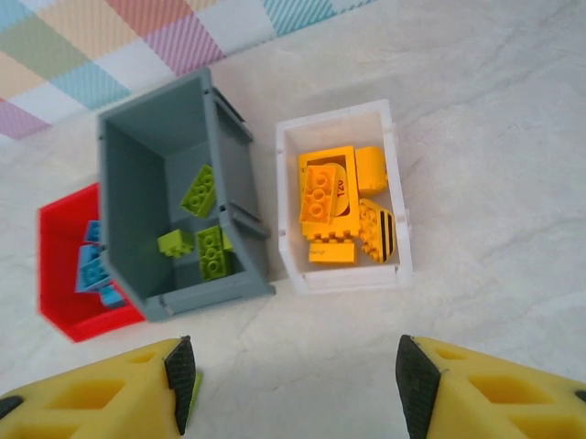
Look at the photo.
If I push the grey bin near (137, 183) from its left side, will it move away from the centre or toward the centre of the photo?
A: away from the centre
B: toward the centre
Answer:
B: toward the centre
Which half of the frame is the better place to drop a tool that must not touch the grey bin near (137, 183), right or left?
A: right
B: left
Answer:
A: right
